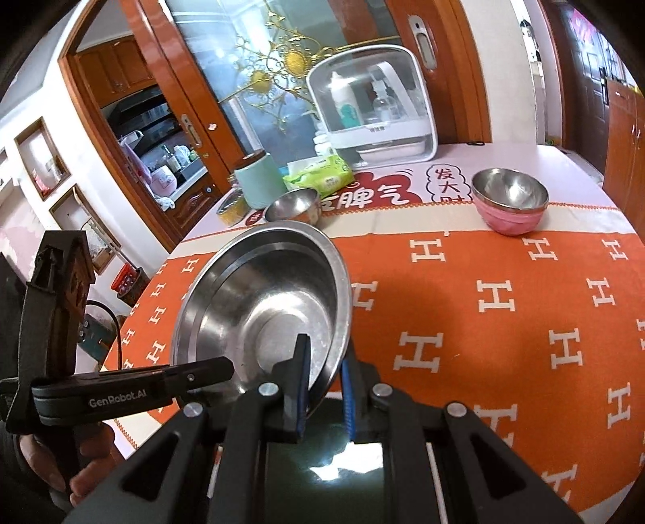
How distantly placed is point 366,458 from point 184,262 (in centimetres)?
60.2

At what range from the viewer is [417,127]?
432mm

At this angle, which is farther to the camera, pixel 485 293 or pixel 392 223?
pixel 392 223

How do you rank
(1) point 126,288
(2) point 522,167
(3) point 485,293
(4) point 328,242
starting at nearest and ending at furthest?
(4) point 328,242 → (3) point 485,293 → (2) point 522,167 → (1) point 126,288

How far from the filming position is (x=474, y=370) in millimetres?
194

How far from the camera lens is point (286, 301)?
0.637ft

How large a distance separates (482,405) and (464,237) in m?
0.232

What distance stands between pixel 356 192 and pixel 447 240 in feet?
0.815

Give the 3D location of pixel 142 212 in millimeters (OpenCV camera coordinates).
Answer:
(-1051, -377, 1108)

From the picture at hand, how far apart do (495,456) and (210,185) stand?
6.464 feet

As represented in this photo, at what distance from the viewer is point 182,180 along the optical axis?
146.2 cm

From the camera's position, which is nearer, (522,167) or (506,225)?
(506,225)

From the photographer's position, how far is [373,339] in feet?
0.860

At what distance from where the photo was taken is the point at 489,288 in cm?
24.4

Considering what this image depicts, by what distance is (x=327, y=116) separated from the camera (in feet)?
1.603

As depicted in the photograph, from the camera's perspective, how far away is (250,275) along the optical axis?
0.650 ft

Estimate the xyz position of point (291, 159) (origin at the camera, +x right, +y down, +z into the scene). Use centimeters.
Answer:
(-11.0, -40.1, 77.0)
